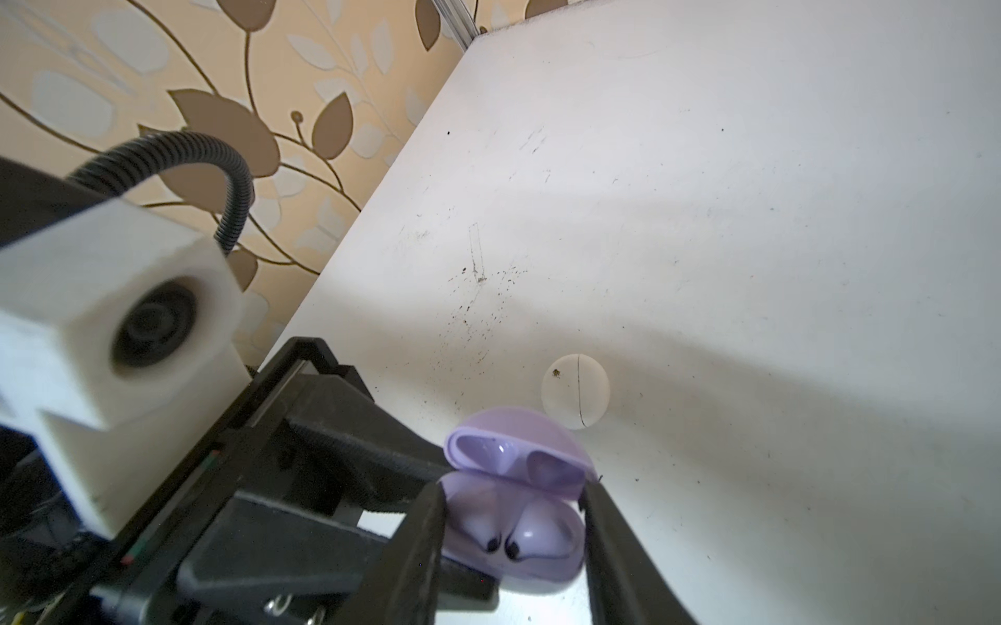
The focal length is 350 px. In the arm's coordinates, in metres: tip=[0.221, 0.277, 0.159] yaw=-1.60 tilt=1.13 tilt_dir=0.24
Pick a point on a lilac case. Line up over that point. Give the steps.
Lilac case: pixel (561, 546)
Where the gripper would land: (517, 504)
Error right in the picture ~ 0.009 m
Error up in the picture ~ -0.009 m
Picture right, in the arm's axes = (cos(yaw), sin(yaw)) = (cos(-1.60), sin(-1.60)) = (-0.029, -1.000)
Picture up, in the arm's axes = (-sin(yaw), cos(yaw)) = (1.000, -0.029)
Move = error right * picture right + error up * picture up = 0.009 * (-0.029, -1.000) + (-0.009) * (1.000, -0.029) = (-0.009, -0.009) m
Goal = tip + move = (0.221, 0.277) + (-0.009, -0.009) = (0.212, 0.268) m
Distance to move = sqrt((-0.009)**2 + (-0.009)**2) = 0.013 m
Lined up already (within 0.02 m)? 0.013 < 0.02, so yes
